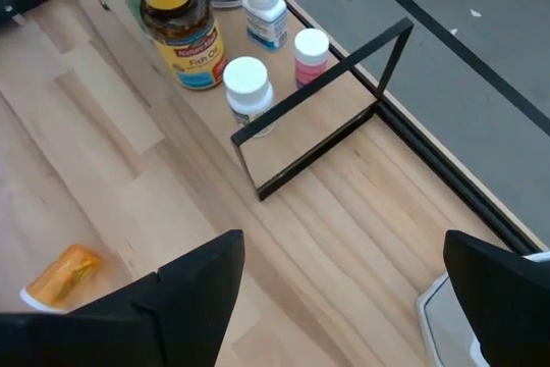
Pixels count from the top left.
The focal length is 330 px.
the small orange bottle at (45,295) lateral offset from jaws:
30 cm to the left
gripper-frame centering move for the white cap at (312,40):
2 cm to the left / 8 cm up
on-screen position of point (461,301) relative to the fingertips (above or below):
below
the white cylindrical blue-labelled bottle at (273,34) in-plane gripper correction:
7 cm to the left / 9 cm up
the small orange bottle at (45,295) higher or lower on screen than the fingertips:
lower
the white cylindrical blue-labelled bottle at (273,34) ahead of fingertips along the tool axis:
37 cm
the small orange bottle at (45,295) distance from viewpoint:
35 cm
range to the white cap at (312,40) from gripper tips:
31 cm
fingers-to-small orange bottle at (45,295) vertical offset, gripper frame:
17 cm down
